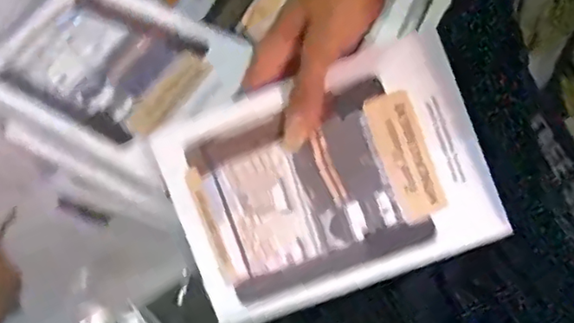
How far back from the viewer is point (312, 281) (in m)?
0.387

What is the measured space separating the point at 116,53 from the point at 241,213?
186 mm

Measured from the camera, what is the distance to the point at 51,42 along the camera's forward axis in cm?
49.1

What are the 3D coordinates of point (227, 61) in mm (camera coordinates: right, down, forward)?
(-47, -78, 464)

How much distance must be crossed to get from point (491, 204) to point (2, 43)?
0.400 m

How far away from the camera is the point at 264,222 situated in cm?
38.9

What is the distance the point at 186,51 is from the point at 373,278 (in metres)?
0.235

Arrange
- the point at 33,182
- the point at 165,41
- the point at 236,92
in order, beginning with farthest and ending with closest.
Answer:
the point at 33,182, the point at 165,41, the point at 236,92

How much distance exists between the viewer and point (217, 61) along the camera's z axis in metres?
0.469

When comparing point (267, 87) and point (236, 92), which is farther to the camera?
point (236, 92)

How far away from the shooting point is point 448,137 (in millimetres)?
389

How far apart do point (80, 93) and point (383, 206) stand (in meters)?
0.248

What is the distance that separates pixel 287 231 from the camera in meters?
0.388

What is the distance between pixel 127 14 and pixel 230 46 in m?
0.099

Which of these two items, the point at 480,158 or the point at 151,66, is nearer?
the point at 480,158

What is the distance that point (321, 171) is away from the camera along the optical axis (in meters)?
0.387

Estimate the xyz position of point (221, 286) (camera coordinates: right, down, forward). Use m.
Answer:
(-0.044, 0.084, 0.393)

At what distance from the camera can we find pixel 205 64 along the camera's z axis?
18.63 inches

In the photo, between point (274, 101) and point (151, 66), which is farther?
point (151, 66)

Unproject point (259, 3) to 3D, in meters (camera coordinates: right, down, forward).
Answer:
(-0.034, -0.191, 0.733)

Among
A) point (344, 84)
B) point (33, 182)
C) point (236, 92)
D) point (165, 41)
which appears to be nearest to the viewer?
point (344, 84)

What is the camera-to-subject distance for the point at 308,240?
0.387 m

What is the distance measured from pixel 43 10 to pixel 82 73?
0.083m
